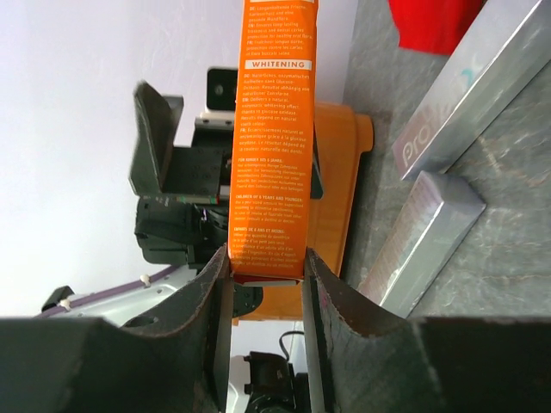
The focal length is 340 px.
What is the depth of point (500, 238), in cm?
24.1
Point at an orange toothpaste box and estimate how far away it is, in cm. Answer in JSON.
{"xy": [276, 81], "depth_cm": 13.6}
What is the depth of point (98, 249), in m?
0.718
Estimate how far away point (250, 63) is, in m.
0.139
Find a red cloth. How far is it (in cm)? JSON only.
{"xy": [431, 26], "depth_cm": 31.9}
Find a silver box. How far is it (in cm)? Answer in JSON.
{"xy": [441, 210], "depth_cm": 25.7}
